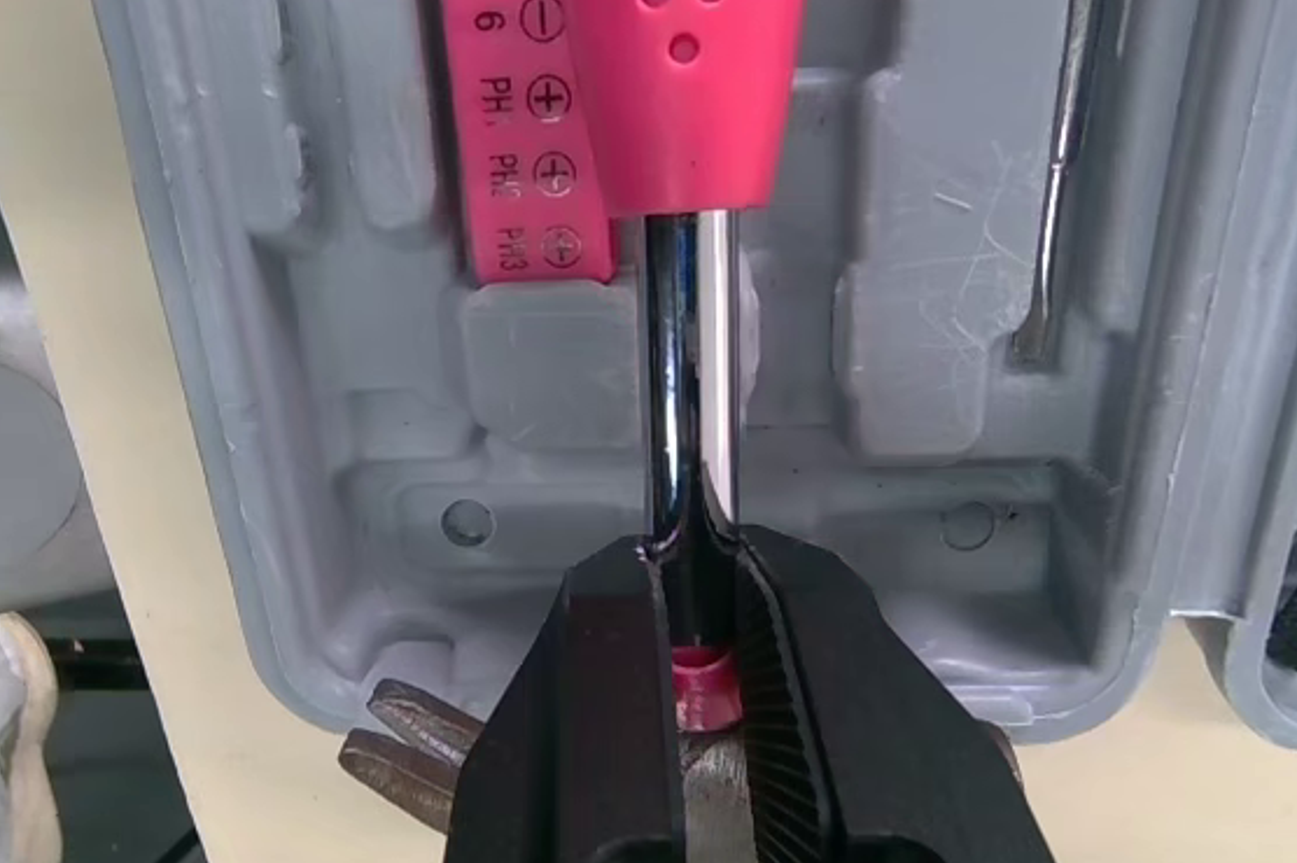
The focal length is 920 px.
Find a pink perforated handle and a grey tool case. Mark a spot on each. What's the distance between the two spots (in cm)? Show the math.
Pink perforated handle: at (682, 5), depth: about 7.3 cm
Grey tool case: at (1025, 106), depth: about 9.6 cm
Difference across the image: about 3.8 cm
Depth difference = 9.6 - 7.3 = 2.3 cm
Total distance = sqrt(difference across the image^2 + depth difference^2) = sqrt(3.8^2 + 2.3^2) = 4.4 cm
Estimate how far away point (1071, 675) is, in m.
0.118
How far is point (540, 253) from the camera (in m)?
0.103
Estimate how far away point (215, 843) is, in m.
0.162
